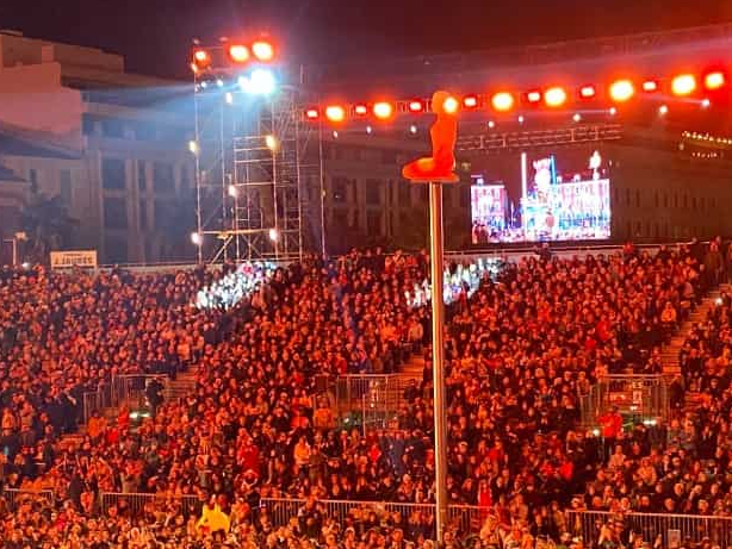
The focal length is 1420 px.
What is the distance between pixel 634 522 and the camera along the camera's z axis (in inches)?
711

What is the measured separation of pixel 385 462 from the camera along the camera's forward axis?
22187mm

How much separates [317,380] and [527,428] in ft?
17.8

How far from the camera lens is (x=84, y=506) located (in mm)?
22819

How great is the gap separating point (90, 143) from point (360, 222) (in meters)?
13.2

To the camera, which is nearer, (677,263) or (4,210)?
(677,263)

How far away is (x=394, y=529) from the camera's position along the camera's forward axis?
1854cm

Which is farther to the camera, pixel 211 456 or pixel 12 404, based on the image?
pixel 12 404

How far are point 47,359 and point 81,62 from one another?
2701cm

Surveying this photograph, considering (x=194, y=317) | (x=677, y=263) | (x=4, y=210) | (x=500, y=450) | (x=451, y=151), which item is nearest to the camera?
(x=451, y=151)

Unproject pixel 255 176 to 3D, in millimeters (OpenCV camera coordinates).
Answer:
(-2599, -2310, 34124)

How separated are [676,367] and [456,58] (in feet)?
56.3

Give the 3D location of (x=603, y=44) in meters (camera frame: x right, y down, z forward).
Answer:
(4.85, -4.69, 28.90)

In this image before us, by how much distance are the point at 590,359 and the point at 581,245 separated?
1008 centimetres

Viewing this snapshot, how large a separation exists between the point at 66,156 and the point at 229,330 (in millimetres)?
25371

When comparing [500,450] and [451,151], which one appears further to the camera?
[500,450]

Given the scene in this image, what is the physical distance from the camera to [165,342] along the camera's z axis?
29.8 metres

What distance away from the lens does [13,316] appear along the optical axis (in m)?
33.9

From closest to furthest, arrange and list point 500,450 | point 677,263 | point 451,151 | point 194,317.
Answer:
1. point 451,151
2. point 500,450
3. point 677,263
4. point 194,317

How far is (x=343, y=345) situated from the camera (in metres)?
26.9

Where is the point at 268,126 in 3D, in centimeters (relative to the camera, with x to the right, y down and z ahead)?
(-210, -321, 3135)

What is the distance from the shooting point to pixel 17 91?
2144 inches

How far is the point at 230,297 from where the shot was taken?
31015mm
